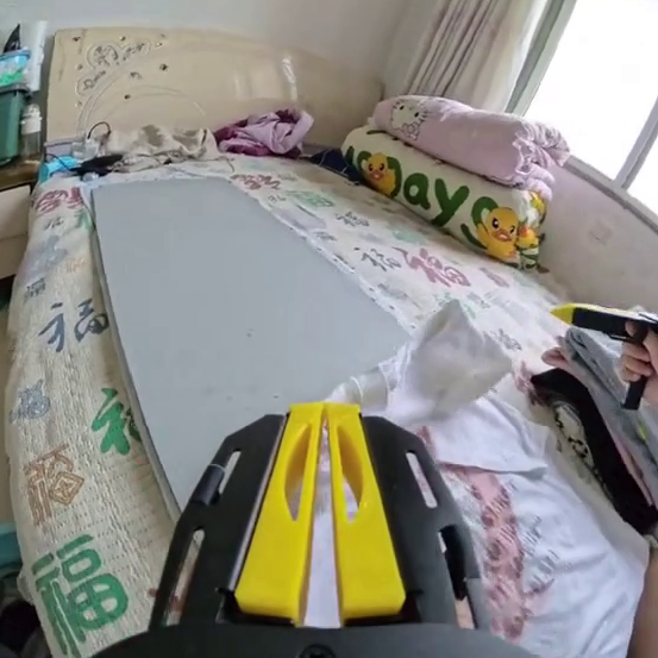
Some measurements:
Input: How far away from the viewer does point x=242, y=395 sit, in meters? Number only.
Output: 0.46
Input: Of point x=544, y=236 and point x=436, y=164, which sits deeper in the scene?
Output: point x=544, y=236
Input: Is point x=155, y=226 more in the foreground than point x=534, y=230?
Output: Yes.
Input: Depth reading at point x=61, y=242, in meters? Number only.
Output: 0.71
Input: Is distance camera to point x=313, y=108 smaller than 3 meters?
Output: Yes.
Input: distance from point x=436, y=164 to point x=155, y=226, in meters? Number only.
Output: 1.30
